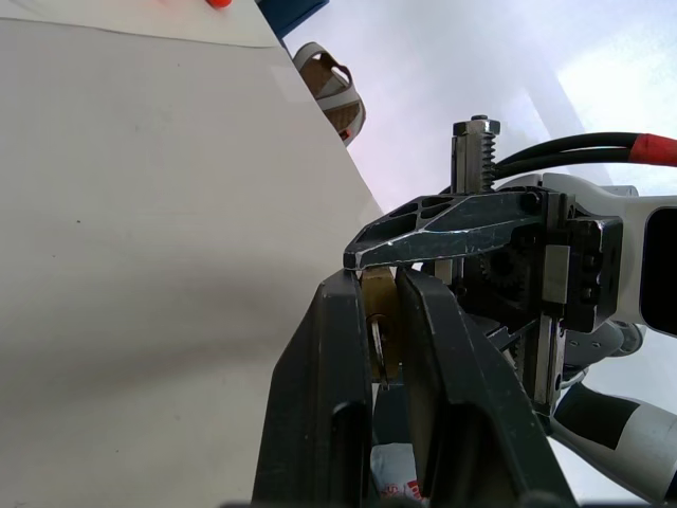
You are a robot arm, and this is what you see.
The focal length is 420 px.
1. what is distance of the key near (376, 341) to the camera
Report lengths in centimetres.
around 8.9 cm
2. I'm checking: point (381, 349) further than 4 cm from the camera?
yes
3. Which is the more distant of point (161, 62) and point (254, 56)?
point (254, 56)
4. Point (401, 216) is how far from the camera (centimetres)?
around 12.2 cm
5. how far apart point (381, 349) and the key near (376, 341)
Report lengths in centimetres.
around 0.2 cm
